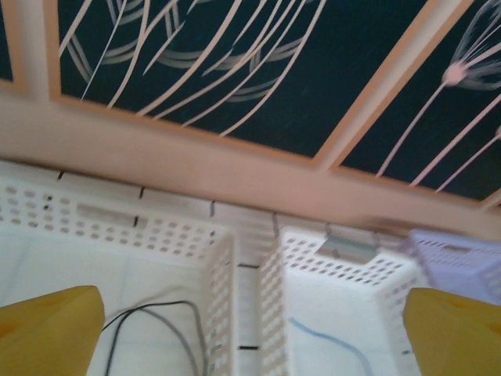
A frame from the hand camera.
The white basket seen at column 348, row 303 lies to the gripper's right.
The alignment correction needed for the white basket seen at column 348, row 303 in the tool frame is 13.4 cm right and 25.5 cm down.
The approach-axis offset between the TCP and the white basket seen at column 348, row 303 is 24.1 cm.
